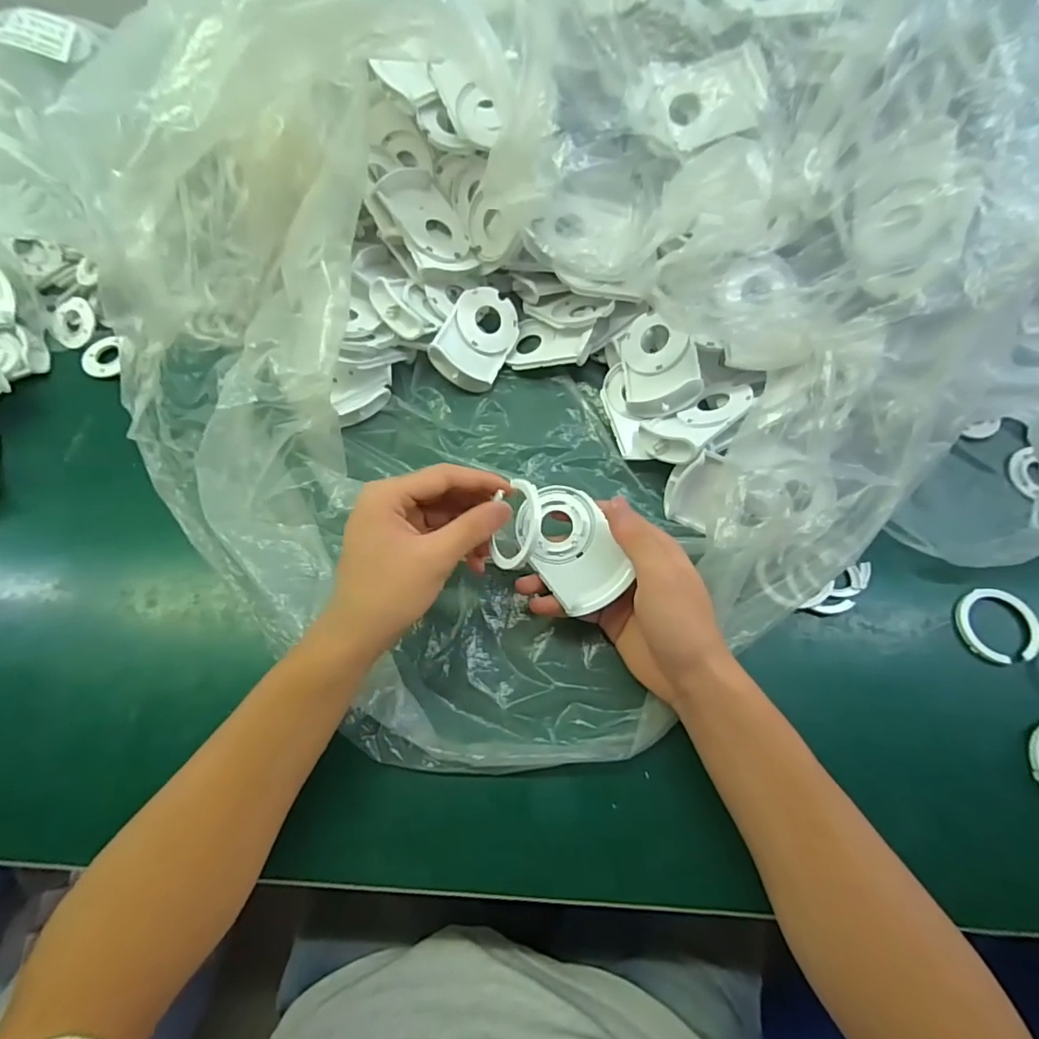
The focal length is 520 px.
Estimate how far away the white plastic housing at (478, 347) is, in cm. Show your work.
Edges: (509, 299), (454, 385)
Real span: about 8.5 cm
Apparent span = sqrt((509 - 454)^2 + (385 - 299)^2) = 102 px
Depth = focal length * real span / apparent span = 520 * 8.5 / 102 = 43.3 cm
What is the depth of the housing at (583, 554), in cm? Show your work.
Edges: (538, 488), (605, 607)
Real span: about 8.8 cm
Apparent span = sqrt((605 - 538)^2 + (607 - 488)^2) = 137 px
Depth = focal length * real span / apparent span = 520 * 8.8 / 137 = 33.4 cm
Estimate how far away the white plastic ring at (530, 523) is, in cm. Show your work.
Edges: (532, 483), (504, 570)
Real span: about 5.0 cm
Apparent span = sqrt((532 - 504)^2 + (570 - 483)^2) = 91 px
Depth = focal length * real span / apparent span = 520 * 5.0 / 91 = 28.6 cm
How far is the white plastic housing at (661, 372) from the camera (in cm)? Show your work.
Edges: (653, 313), (653, 418)
Real span: about 8.1 cm
Apparent span = 418 - 313 = 105 px
Depth = focal length * real span / apparent span = 520 * 8.1 / 105 = 40.1 cm
